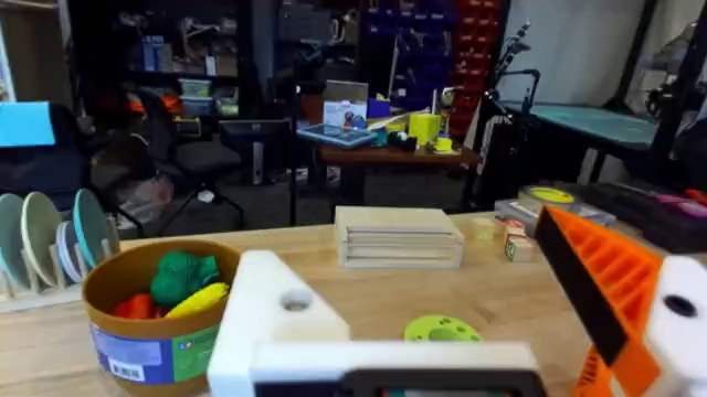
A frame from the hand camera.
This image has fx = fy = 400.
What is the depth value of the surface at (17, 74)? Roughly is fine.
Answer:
approx. 106 in
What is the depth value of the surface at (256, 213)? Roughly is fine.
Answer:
approx. 113 in
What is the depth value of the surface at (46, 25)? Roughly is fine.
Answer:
approx. 116 in
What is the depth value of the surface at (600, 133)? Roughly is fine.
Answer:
approx. 74 in
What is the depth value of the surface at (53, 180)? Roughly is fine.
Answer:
approx. 68 in
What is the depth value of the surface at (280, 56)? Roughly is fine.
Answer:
approx. 146 in
